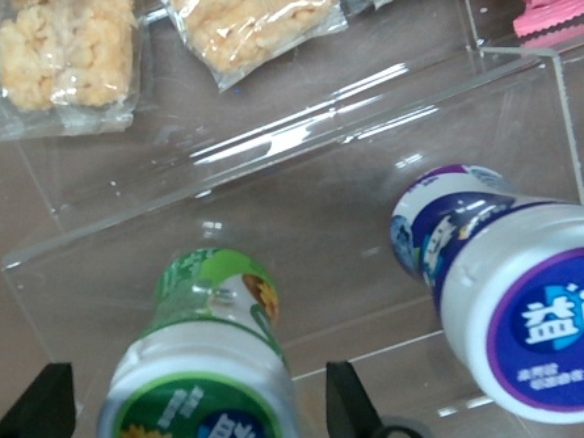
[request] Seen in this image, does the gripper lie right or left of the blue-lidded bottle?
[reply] left
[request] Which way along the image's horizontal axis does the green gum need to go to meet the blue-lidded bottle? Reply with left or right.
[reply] right
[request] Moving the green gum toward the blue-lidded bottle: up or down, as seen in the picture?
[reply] up
